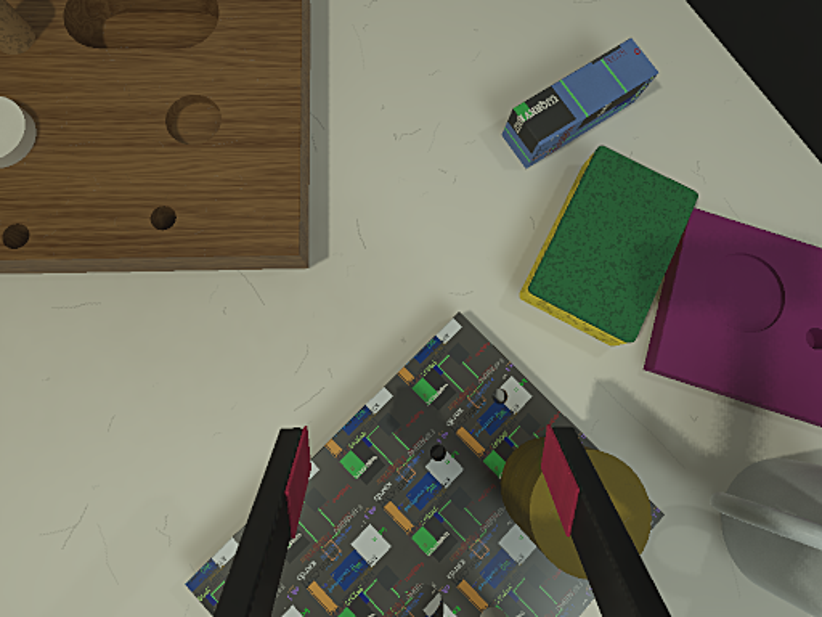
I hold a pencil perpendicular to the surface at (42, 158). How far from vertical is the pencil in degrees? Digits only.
0
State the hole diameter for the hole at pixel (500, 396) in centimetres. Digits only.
0.9
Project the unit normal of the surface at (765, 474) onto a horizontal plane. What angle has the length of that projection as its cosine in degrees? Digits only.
0
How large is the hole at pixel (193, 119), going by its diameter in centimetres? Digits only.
3.2
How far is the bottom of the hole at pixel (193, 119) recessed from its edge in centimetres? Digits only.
0.8
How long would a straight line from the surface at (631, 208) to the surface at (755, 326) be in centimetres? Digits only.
10.6
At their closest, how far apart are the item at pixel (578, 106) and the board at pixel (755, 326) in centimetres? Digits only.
7.9
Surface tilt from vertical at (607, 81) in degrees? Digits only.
90
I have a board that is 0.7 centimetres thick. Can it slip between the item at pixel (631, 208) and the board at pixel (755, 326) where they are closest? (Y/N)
N
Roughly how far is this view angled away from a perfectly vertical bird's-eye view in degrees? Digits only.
10
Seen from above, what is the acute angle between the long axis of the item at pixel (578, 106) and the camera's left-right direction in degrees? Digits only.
33
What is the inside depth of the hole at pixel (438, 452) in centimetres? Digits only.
1.5
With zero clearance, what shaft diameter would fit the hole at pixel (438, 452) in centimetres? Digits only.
0.9
